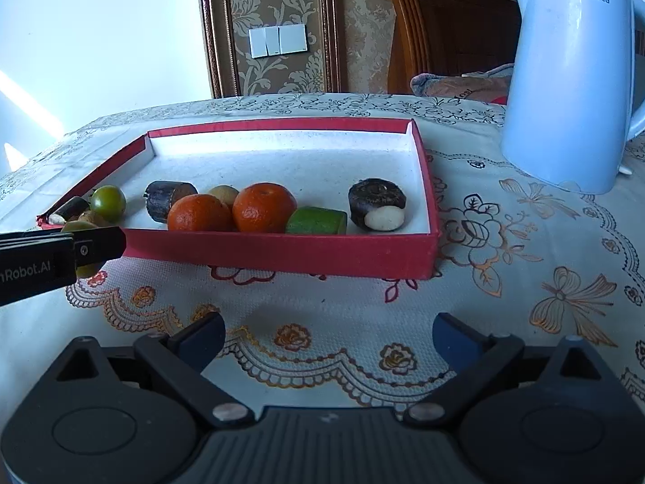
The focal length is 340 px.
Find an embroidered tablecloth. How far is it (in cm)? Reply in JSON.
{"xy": [541, 264], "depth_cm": 18.6}
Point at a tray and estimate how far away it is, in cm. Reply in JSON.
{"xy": [294, 260], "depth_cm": 18.6}
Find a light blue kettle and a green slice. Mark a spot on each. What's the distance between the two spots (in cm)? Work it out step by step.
Light blue kettle: pixel (577, 71), depth ≈ 21.5 cm
Green slice: pixel (318, 221), depth ≈ 18.4 cm
Difference in the image plane ≈ 27.2 cm
Depth difference = 21.5 − 18.4 = 3.1 cm
Total distance = √(difference in the image plane² + depth difference²) = √(27.2² + 3.1²) = 27.4 cm
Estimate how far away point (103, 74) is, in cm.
70.7
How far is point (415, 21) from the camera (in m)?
0.947
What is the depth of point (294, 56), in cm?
89.8
